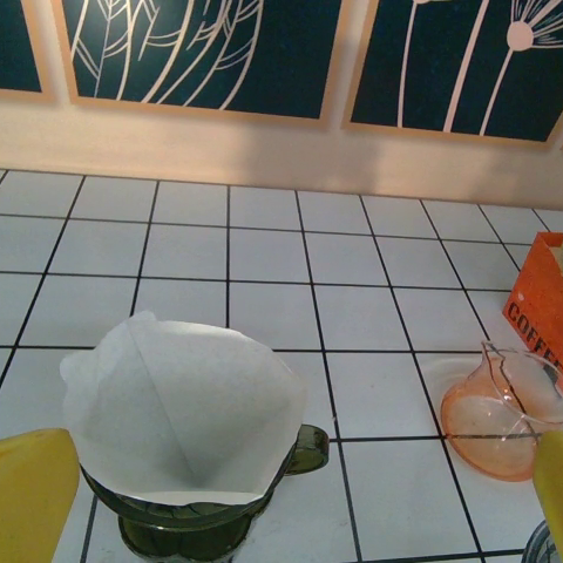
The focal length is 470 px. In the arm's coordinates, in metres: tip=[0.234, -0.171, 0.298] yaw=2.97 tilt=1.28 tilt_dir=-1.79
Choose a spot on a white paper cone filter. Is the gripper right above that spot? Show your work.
White paper cone filter: at (184, 411)
Where the gripper would land: below the picture
Gap right in the picture ≈ -0.040 m
Gap up in the picture ≈ 0.094 m
Picture right, in the arm's axes = (cos(yaw), sin(yaw)) = (cos(2.97), sin(2.97)) = (-0.985, 0.171)
Picture up, in the arm's axes = (-sin(yaw), cos(yaw)) = (-0.171, -0.985)
Move = gap right × picture right + gap up × picture up = -0.040 × (-0.985, 0.171) + 0.094 × (-0.171, -0.985) = (0.023, -0.099) m
Target = tip + move = (0.234, -0.171) + (0.023, -0.099) = (0.257, -0.270) m
Length of the move = √(0.023² + (-0.099)²) = 0.102 m
Lined up (within 0.02 m)? 0.102 ≥ 0.02, so no
